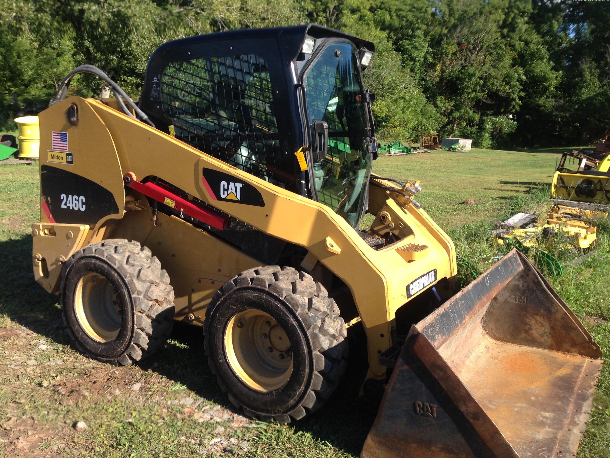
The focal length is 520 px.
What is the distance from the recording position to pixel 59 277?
13.9 ft

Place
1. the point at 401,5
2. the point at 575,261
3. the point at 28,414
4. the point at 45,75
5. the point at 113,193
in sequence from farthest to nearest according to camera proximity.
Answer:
the point at 401,5
the point at 45,75
the point at 575,261
the point at 113,193
the point at 28,414

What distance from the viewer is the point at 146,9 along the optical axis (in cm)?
1608

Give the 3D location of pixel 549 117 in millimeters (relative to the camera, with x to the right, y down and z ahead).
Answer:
(17385, -7924, 36645)

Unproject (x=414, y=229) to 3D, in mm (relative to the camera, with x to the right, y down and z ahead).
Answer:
(843, 5, 3974)

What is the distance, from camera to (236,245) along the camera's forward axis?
3677 millimetres

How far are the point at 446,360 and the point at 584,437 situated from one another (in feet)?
3.10

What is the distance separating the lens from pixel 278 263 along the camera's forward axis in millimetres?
3621

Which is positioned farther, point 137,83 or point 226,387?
point 137,83

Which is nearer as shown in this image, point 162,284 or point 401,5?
point 162,284

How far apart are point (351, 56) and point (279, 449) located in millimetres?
2712

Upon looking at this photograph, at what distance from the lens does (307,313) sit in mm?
2929

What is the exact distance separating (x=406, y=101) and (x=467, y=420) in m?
29.1

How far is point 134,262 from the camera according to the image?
3.65 metres

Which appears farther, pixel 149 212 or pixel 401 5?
pixel 401 5

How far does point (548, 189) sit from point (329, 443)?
987 cm

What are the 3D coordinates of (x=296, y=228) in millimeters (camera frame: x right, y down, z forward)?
(-53, -6, 3183)

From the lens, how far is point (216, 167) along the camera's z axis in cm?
337

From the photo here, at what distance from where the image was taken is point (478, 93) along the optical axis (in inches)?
1390

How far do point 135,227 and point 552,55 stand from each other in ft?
141

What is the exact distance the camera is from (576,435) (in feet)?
9.69

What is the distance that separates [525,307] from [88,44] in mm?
17991

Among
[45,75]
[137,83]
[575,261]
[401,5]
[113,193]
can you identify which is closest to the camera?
[113,193]
